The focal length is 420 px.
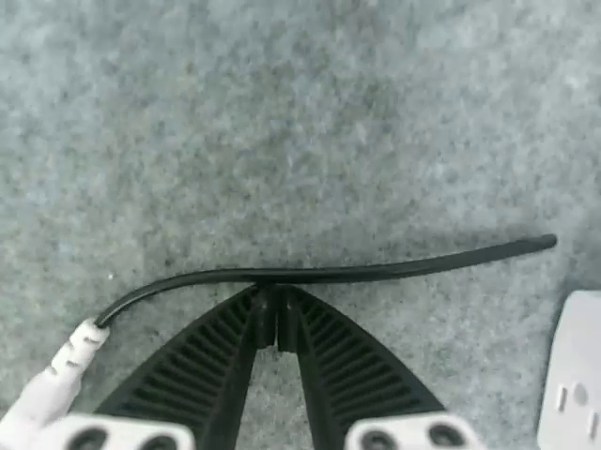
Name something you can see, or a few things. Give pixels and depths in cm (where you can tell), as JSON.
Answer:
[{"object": "white plug", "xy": [52, 384], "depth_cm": 11.0}, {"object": "thin black cord", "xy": [394, 267]}]

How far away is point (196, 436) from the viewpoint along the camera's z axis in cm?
7.5

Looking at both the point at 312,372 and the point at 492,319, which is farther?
the point at 492,319

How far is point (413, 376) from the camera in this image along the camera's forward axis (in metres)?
0.09

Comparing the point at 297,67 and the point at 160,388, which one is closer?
the point at 160,388

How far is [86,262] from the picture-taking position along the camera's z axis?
118 mm

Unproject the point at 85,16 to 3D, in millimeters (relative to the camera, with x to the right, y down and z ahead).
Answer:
(-58, -54, 110)

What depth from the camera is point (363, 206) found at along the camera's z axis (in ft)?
0.39

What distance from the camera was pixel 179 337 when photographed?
98 mm

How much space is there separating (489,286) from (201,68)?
0.10 meters

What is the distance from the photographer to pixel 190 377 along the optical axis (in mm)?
88

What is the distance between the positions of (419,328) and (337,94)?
0.230ft

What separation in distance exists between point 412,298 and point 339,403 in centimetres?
4.7

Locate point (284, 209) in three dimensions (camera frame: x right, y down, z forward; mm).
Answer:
(-7, -5, 117)

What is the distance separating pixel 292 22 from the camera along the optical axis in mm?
111

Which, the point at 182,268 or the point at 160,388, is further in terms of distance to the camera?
the point at 182,268

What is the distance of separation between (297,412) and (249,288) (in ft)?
0.13

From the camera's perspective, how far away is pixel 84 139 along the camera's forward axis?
0.374 ft
